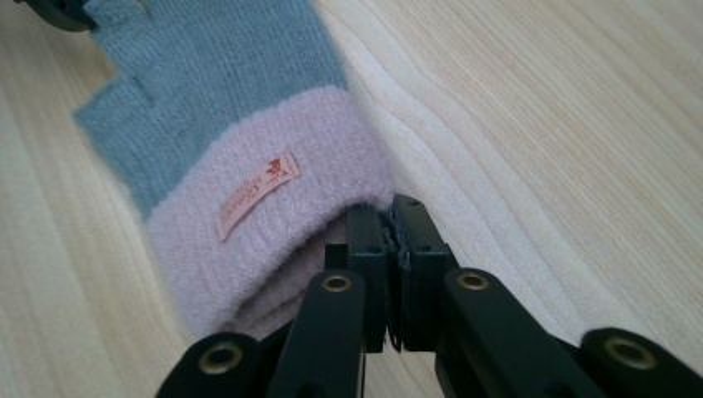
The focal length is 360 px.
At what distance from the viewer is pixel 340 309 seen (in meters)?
0.062

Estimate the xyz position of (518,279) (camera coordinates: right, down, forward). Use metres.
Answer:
(0.067, 0.032, 0.143)

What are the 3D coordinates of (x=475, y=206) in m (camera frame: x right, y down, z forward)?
(0.052, 0.003, 0.152)

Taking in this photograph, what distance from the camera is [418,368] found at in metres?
0.133

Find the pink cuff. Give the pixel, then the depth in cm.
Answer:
(274, 224), 9.9 cm

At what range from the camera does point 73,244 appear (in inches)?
5.76

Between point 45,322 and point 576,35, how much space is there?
267 mm

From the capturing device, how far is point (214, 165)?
0.127 metres

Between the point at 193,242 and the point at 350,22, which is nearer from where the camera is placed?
the point at 193,242

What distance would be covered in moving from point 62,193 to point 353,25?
0.153 m

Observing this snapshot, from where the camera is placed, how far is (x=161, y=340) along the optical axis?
135 mm

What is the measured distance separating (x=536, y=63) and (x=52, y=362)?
0.241 meters

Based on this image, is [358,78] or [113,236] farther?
[358,78]

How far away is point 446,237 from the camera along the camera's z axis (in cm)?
14.8

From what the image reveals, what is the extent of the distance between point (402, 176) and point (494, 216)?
1.66 inches

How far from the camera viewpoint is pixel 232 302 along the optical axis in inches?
3.95

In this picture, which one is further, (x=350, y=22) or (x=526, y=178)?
(x=350, y=22)

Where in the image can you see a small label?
(257, 193)

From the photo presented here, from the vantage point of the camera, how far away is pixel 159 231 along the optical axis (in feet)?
0.428
